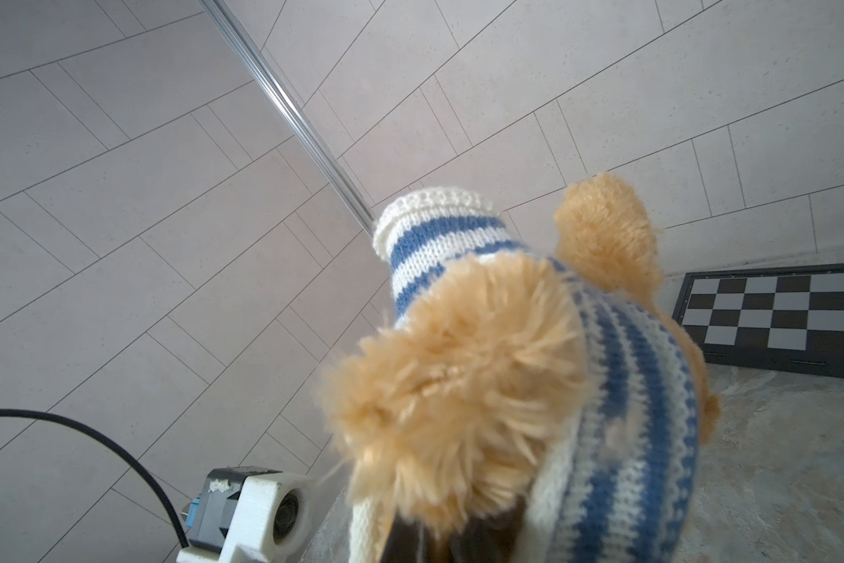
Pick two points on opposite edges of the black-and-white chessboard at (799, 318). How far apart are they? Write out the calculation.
True span ~ 12.6 cm
Opposite edges: (799, 267), (799, 372)
Span in the image = 372 - 267 = 105 px
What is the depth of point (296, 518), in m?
0.18
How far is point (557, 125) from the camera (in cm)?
52.5
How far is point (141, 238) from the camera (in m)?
0.57
